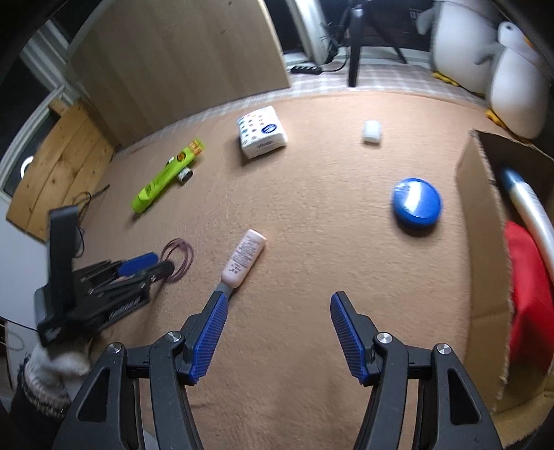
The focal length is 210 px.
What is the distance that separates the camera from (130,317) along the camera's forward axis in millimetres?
234

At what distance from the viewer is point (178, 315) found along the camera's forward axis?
210 mm

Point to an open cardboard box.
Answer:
[481, 221]

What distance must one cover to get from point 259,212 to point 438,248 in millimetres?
184

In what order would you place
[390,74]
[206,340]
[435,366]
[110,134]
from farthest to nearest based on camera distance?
[110,134], [390,74], [206,340], [435,366]

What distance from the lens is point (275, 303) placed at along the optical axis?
0.183m

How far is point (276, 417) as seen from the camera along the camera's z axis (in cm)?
13.8

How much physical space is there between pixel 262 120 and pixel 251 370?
0.285 metres

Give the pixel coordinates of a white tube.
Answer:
(530, 207)

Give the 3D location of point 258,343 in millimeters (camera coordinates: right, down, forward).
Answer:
(-18, 91, 172)

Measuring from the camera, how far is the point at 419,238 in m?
0.160

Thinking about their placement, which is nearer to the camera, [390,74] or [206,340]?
[206,340]

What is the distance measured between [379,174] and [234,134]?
229mm

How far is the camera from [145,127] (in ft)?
1.468

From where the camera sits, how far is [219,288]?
0.189 meters

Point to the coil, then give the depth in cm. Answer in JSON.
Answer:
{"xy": [179, 257], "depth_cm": 24.1}

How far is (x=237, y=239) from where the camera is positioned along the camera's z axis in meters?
0.222

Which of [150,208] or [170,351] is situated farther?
[150,208]

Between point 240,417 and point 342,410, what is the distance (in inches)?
3.67

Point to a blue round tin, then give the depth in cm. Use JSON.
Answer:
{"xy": [417, 203], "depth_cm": 15.9}

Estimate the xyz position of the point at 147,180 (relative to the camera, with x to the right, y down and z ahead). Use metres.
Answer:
(-0.255, -0.116, 0.350)
